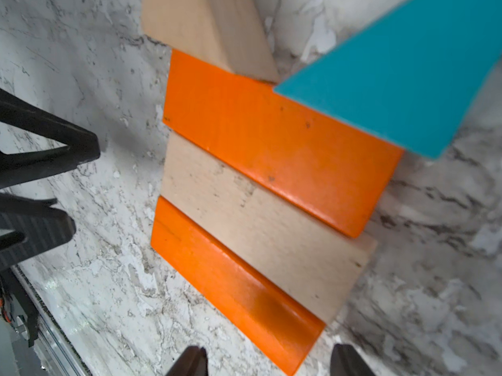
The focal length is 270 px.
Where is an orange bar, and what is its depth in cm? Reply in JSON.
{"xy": [282, 327], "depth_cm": 9.8}
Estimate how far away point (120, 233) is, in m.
0.18
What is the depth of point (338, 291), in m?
0.08
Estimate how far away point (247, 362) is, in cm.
13.8
